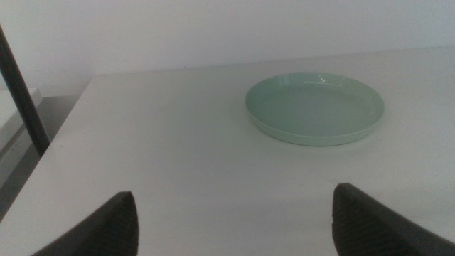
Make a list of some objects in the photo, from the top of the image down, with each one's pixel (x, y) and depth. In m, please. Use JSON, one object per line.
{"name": "black metal pole", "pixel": [9, 68], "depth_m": 0.375}
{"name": "green plate", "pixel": [311, 109], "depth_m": 0.466}

